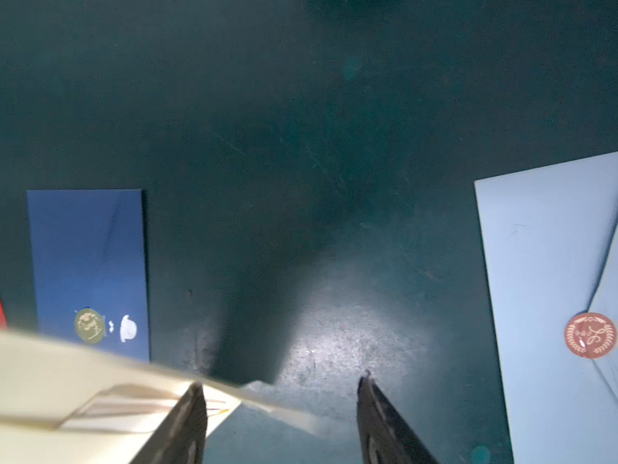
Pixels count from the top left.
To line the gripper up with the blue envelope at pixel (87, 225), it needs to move 16.7 cm left.
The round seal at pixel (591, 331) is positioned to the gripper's right.
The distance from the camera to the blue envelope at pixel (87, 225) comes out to 24.0 cm.
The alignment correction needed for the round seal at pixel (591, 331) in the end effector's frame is 21.2 cm right and 4.7 cm down.
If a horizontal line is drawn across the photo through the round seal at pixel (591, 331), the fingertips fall below it.
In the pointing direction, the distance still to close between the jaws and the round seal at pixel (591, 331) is 8.1 cm.
